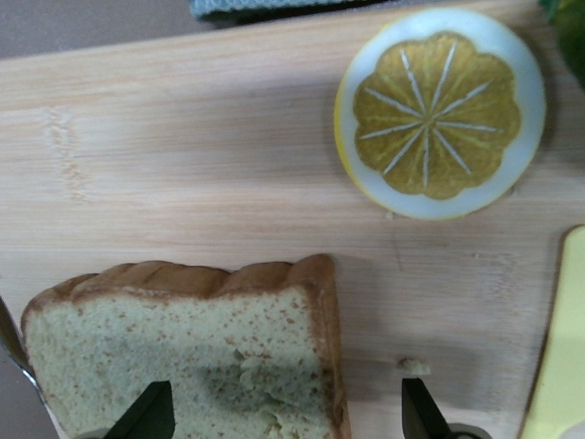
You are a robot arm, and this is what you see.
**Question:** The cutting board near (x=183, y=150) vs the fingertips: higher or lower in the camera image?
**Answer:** higher

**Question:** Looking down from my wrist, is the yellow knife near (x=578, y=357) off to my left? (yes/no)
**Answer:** no

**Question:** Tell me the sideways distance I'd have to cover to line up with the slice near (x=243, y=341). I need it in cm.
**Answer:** left: 1.5

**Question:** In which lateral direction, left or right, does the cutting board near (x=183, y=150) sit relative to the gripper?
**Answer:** left

